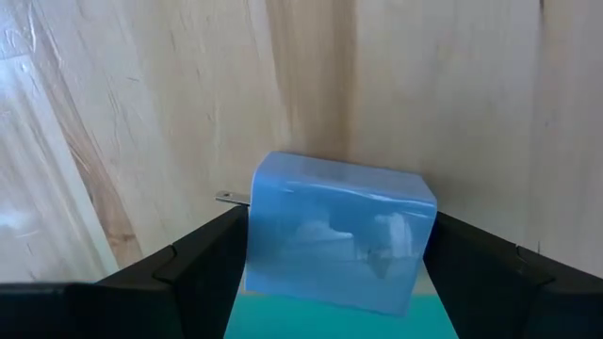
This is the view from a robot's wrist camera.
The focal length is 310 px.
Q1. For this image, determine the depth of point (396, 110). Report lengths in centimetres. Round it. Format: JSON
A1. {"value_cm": 12}

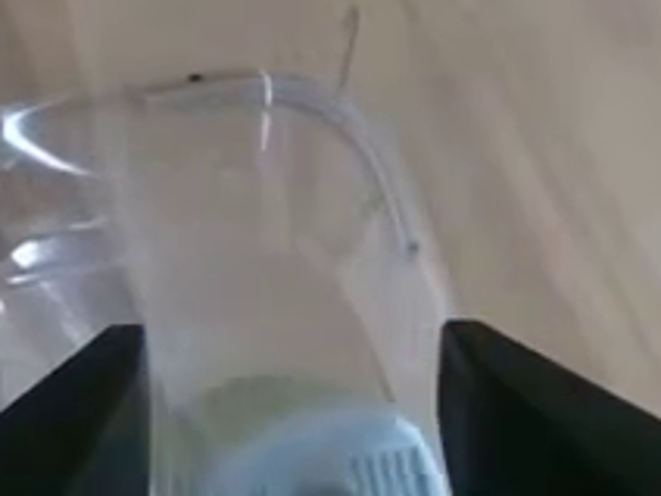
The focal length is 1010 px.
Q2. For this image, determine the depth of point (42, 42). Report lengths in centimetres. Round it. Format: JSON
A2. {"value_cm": 19}

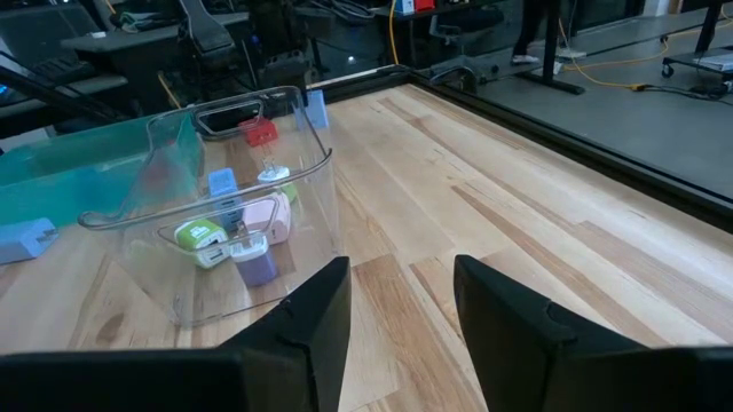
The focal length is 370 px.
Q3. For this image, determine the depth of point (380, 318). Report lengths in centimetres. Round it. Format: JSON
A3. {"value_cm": 27}

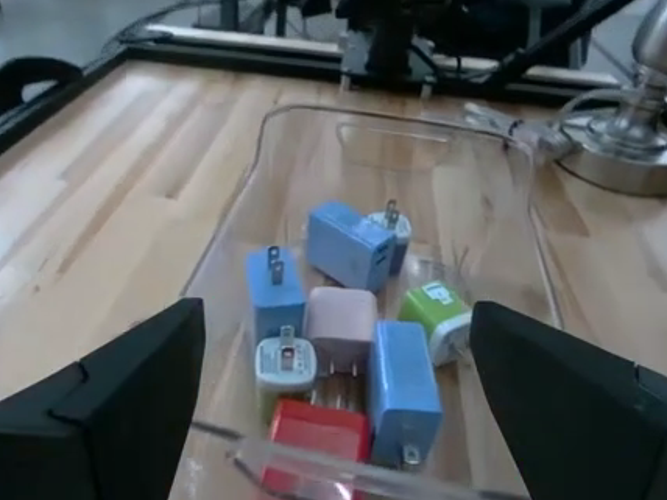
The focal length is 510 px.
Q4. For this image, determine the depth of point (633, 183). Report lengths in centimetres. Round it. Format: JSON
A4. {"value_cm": 55}

